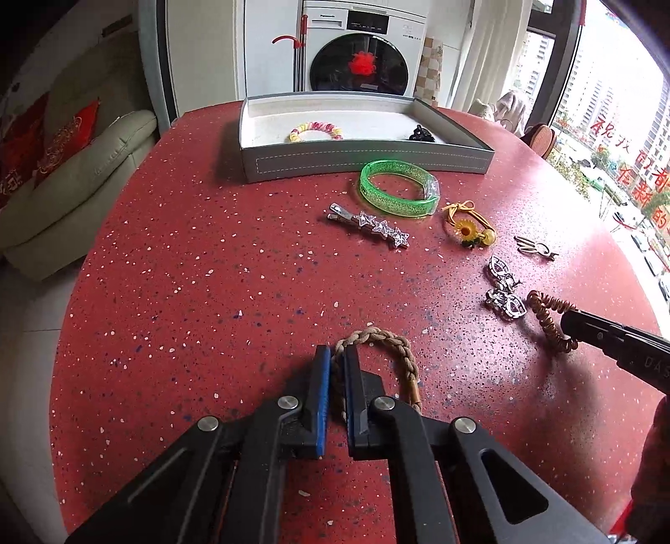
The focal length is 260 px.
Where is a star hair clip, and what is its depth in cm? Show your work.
Pixel: (364, 221)
Edge pixels: (329, 207), (407, 242)
Size in the image = √((407 − 329)² + (242 − 207)²) = 85 px
True size ≈ 6.3 cm
Distance from the camera = focal length × true size ÷ size in the image = 260 × 6.3 ÷ 85 = 19.3 cm
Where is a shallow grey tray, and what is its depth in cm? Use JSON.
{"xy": [377, 125], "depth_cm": 31.7}
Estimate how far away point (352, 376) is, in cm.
9.0
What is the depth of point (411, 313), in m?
0.152
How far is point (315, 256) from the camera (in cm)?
17.1
